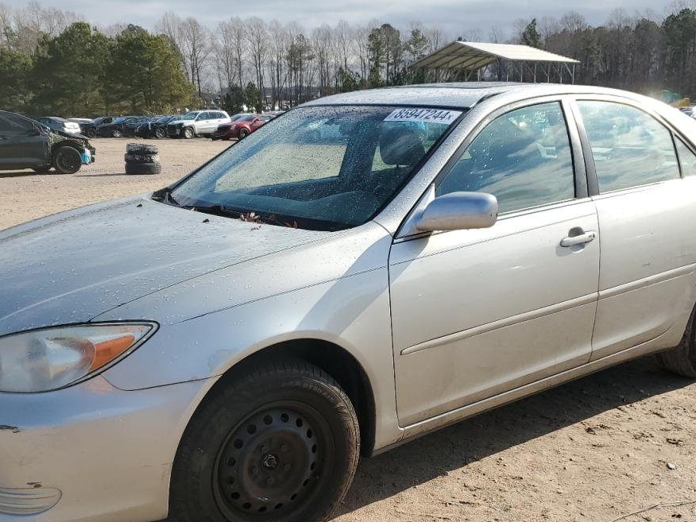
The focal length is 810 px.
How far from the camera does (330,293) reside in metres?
2.90

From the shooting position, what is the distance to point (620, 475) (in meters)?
3.57

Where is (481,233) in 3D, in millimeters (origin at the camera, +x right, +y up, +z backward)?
(553, 110, -3379)

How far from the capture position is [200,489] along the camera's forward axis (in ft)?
8.61

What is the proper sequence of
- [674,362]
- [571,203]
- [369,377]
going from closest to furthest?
[369,377], [571,203], [674,362]

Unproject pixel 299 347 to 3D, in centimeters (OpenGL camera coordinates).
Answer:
(-17, -31, -292)

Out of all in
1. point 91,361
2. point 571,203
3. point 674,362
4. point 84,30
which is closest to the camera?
point 91,361

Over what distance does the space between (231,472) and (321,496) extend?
16.6 inches

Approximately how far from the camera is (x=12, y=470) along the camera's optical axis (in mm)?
2402

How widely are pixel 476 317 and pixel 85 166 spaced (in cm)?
2190

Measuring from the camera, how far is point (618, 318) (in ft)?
12.9

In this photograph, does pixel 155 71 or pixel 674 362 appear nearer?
pixel 674 362

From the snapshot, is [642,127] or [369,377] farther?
[642,127]

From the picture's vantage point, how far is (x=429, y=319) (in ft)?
10.4

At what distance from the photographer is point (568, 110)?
13.0ft

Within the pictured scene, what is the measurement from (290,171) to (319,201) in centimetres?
56

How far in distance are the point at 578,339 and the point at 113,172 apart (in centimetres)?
1899

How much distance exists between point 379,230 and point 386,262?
0.46 feet

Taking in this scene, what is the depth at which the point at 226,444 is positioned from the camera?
269 cm

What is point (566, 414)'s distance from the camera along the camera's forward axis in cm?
430

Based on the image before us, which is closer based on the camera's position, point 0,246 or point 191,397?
point 191,397

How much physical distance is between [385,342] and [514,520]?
2.93 feet

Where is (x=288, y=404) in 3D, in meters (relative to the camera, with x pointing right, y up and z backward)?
(-0.21, -0.50, -2.81)
